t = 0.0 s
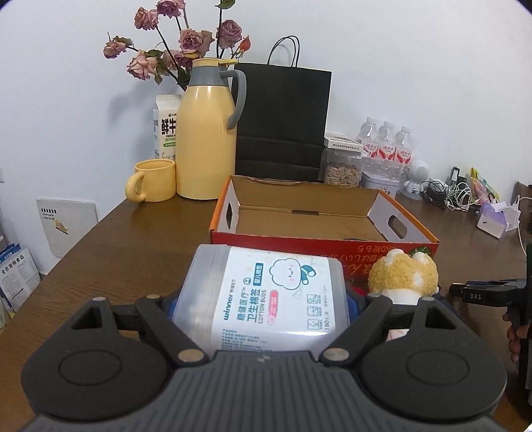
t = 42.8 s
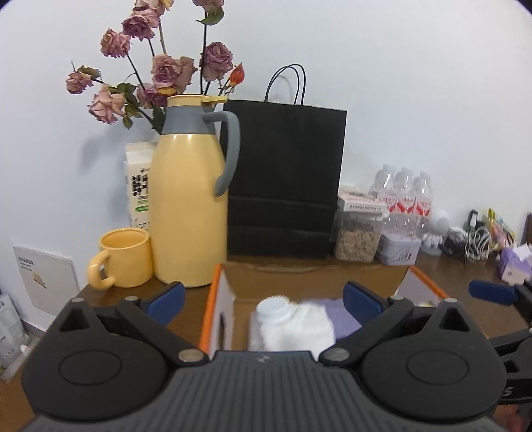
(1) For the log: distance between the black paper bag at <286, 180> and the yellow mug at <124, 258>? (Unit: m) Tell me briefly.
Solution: It comes to 0.342m.
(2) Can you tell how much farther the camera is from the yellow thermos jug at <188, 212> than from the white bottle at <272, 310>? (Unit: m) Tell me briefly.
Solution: Estimated 0.101m.
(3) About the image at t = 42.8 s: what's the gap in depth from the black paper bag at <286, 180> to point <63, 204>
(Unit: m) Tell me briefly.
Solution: The gap is 0.115m.
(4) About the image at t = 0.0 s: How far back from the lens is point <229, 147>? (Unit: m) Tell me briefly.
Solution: About 0.516m.
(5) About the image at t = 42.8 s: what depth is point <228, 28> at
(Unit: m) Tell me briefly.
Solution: Around 0.482m.
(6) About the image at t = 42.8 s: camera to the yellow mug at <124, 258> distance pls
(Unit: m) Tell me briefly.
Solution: 0.358m from the camera.
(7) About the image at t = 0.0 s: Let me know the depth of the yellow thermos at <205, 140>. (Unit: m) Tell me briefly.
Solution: It's roughly 0.482m from the lens.
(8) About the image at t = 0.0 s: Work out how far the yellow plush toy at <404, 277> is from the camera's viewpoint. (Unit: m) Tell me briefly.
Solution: Around 0.216m.
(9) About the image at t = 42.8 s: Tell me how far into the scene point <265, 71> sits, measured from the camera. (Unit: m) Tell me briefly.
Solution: Around 0.526m.
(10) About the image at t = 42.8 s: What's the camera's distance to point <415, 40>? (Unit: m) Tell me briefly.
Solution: That's 0.473m.
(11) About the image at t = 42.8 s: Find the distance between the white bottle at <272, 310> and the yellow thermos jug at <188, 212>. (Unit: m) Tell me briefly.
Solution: Close to 0.196m.
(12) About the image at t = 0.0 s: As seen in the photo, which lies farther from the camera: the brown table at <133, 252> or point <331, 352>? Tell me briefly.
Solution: The brown table at <133, 252>, it's more distant.
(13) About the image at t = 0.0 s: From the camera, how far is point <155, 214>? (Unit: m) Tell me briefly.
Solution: Maybe 0.462m.
